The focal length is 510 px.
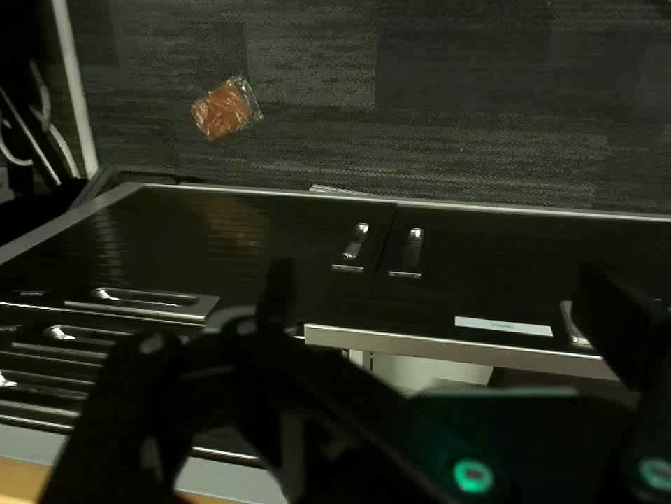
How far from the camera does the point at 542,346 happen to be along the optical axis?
2.039ft

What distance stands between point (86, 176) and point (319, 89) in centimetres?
76.4

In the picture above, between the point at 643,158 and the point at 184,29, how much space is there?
1.11 metres

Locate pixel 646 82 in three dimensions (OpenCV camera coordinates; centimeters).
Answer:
(64.6, -35.2, 105.5)

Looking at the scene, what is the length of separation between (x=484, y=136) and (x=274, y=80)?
1.729 feet

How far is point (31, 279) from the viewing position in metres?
0.81

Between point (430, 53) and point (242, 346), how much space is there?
3.812 feet

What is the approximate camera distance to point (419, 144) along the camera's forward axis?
123.3 centimetres

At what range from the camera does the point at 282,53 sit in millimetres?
1238

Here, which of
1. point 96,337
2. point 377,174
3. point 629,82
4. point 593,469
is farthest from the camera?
point 377,174

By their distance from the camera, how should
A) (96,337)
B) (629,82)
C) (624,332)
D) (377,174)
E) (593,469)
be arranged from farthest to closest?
1. (377,174)
2. (629,82)
3. (96,337)
4. (624,332)
5. (593,469)

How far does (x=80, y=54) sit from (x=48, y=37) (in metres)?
0.09

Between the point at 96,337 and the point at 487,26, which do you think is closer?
the point at 96,337

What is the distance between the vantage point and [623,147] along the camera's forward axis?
1112 millimetres

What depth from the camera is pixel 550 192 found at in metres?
1.19

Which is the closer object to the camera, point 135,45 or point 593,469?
point 593,469

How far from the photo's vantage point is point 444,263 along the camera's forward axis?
841 mm

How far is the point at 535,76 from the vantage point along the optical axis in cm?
110.7

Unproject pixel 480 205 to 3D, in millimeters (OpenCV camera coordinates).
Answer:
(319, -102, 1122)

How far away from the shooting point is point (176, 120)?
1385 millimetres

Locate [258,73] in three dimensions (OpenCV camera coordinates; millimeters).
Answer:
(-189, -442, 1274)

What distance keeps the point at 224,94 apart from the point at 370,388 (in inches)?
52.53

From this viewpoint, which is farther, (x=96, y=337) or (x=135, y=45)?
(x=135, y=45)
